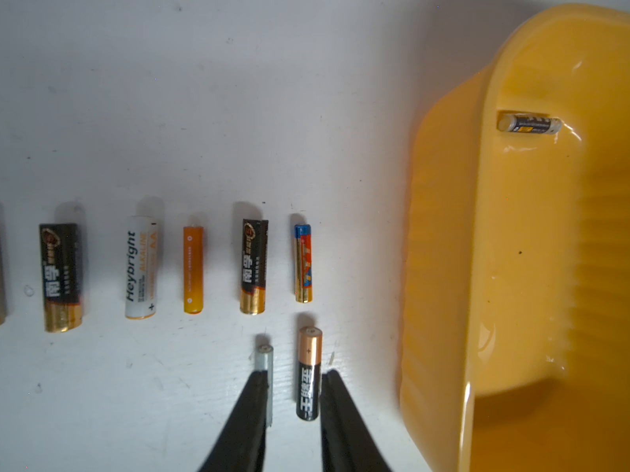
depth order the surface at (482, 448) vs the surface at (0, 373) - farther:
the surface at (482, 448)
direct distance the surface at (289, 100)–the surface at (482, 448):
0.257m
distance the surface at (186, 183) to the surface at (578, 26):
0.198m
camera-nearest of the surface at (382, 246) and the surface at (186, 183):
the surface at (186, 183)
